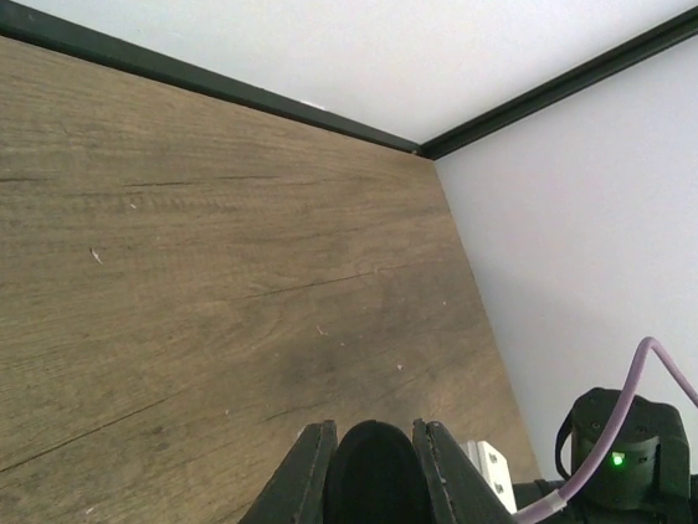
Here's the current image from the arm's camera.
[INFO] the point at <489, 42> depth estimate (centimetres): 57.1
[INFO] depth of the point at <410, 195> (centimetres): 68.5
[INFO] lens-to-point at <98, 41> distance (centimetres): 35.7
[INFO] the point at <480, 73> camera distance (centimetres): 64.5
